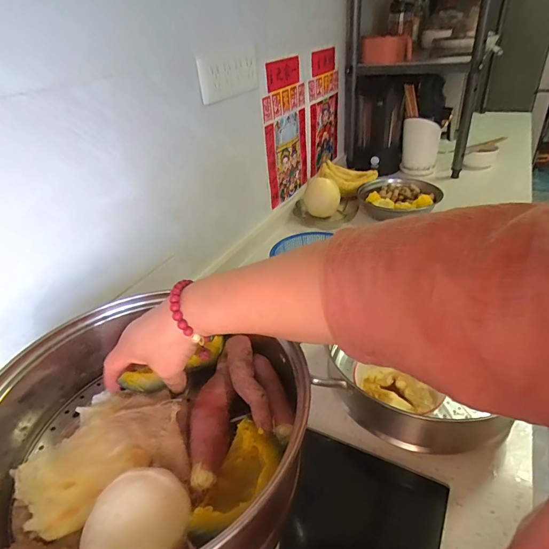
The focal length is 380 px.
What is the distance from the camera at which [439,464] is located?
0.462 m

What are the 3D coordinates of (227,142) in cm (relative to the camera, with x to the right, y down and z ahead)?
(-9.6, -27.0, 78.3)

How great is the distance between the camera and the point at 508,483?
0.439m

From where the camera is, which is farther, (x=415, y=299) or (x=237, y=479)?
(x=237, y=479)

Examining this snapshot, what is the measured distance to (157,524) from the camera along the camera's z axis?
0.254 metres

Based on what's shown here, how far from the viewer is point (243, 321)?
296mm

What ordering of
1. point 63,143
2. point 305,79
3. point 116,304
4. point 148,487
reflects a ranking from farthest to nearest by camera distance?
point 305,79 > point 63,143 > point 116,304 > point 148,487

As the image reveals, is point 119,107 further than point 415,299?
Yes

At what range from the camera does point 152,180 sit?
63.3cm

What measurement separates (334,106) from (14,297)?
1.033 m

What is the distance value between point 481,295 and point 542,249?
0.036m

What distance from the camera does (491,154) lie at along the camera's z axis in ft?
4.205

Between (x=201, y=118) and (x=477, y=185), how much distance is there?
41.51 inches

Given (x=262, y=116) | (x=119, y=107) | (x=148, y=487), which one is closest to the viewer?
(x=148, y=487)

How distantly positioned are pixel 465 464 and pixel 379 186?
31.77 inches

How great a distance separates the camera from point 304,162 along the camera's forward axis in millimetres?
1115

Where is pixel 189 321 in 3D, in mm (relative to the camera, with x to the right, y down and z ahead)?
(-68, 37, 308)

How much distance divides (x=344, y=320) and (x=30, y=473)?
0.297m

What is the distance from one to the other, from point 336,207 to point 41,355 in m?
0.841

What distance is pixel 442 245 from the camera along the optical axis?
0.221m

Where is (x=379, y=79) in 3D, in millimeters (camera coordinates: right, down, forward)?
(328, -607, 1193)

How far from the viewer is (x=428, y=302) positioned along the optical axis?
0.732 ft

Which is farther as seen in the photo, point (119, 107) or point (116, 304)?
point (119, 107)
